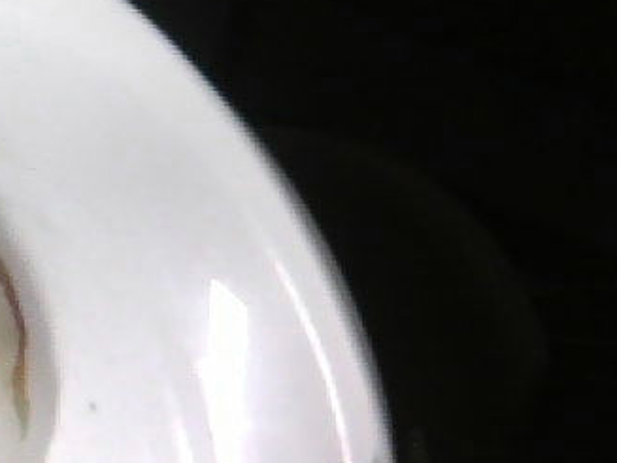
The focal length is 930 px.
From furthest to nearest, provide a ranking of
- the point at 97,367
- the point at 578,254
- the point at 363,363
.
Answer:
the point at 578,254, the point at 97,367, the point at 363,363

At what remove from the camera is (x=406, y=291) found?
18.9 cm

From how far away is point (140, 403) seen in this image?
5.54 inches

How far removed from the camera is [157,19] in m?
0.21

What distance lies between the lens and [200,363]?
0.446ft

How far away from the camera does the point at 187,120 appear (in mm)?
130

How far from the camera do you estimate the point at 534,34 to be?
18.6 centimetres

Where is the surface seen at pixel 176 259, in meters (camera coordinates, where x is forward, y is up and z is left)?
(0.136, -0.004, 0.019)

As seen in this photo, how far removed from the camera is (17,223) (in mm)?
147

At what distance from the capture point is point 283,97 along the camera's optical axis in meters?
0.20

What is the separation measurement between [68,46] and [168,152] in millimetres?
20

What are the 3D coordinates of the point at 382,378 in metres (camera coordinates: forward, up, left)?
(0.190, -0.030, -0.015)

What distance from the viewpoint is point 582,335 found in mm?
179

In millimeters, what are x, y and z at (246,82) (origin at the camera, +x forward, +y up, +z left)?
(204, 32, 13)

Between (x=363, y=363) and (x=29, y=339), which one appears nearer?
(x=363, y=363)

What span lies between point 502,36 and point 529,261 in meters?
0.05

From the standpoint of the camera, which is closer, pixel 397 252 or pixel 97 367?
pixel 97 367

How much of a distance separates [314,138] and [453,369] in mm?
57

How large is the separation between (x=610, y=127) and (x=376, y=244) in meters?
0.05

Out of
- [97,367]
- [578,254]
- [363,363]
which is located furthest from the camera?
[578,254]

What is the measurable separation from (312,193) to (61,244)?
0.07 metres

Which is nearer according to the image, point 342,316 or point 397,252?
point 342,316
